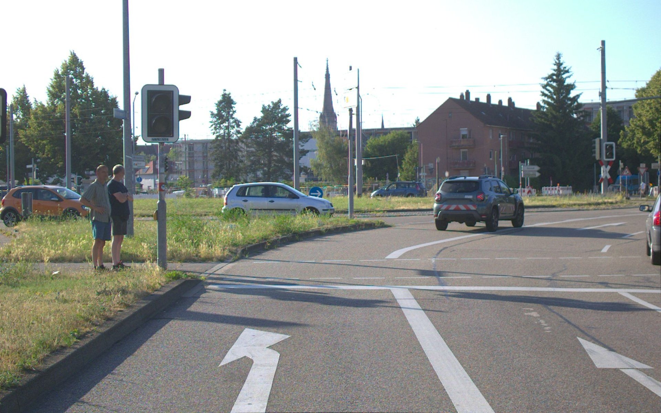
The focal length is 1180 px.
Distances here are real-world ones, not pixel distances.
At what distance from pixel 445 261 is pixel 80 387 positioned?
1453 centimetres

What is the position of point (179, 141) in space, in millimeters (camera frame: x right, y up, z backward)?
(-2565, 1033, -20313)

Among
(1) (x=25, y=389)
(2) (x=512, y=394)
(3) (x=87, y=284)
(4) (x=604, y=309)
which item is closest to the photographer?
(1) (x=25, y=389)

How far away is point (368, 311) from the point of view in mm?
14078

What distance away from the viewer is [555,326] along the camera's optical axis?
12775 millimetres

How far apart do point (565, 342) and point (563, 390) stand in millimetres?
2605

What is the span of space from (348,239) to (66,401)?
72.3ft

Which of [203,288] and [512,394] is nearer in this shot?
[512,394]

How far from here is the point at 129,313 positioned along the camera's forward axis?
40.0 feet

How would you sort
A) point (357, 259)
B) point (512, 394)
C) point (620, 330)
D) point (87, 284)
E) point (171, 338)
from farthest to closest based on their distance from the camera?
point (357, 259), point (87, 284), point (620, 330), point (171, 338), point (512, 394)

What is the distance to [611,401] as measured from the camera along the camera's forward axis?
8419 millimetres

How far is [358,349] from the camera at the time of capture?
1088 centimetres

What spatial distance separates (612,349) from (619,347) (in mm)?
156

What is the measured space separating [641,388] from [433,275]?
33.3 feet

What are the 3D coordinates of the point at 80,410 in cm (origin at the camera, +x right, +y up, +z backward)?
(-165, -138, -786)

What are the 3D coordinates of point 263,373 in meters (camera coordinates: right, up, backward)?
(-0.52, -1.36, -9.45)

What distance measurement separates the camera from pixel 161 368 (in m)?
9.66

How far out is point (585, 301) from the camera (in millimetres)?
15441

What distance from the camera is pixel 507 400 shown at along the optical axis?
332 inches

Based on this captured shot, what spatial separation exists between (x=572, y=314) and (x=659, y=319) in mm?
998

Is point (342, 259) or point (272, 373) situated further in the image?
point (342, 259)

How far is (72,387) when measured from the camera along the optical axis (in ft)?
28.4

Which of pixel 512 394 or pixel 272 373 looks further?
pixel 272 373
